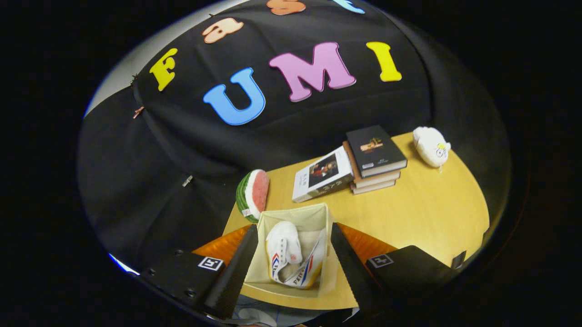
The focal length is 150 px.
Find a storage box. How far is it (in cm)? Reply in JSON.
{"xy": [313, 214], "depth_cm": 37.1}
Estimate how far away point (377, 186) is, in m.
0.479
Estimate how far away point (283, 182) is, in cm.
77.8
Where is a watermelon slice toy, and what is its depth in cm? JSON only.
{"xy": [253, 194], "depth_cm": 59.7}
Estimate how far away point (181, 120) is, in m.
0.699
